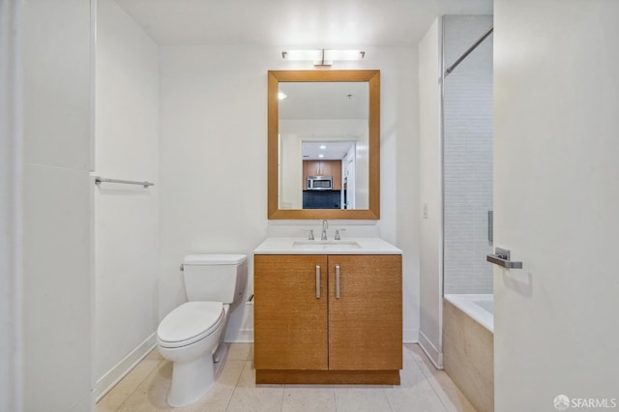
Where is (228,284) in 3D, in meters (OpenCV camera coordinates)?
(-0.56, 0.54, 2.04)

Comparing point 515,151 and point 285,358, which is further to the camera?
point 285,358

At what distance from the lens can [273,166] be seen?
225 cm

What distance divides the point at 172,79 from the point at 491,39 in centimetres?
225

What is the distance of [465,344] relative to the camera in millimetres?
1645

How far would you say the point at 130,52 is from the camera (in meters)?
1.94

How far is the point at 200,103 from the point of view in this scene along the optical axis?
89.8 inches

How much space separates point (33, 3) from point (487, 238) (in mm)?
2216

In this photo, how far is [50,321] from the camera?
1.31ft

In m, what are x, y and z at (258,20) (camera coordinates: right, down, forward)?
(-0.34, -1.23, 1.97)

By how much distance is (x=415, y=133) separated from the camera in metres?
2.28

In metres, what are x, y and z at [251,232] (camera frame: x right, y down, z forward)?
(-0.44, 0.21, 2.29)

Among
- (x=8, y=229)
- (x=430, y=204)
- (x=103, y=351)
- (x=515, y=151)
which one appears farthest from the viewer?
(x=430, y=204)

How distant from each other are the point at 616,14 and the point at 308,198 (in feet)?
5.83

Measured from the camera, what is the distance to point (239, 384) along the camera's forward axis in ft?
5.82

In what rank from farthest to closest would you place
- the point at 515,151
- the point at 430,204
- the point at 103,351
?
the point at 430,204
the point at 103,351
the point at 515,151

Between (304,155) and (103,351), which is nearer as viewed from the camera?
(103,351)

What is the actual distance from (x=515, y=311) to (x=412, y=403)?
3.01 feet

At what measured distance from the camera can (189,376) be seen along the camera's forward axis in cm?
163

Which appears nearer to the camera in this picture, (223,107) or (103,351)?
(103,351)

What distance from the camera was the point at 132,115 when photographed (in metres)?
1.97

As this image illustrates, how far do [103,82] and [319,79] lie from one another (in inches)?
54.9

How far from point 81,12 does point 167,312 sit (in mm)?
2281
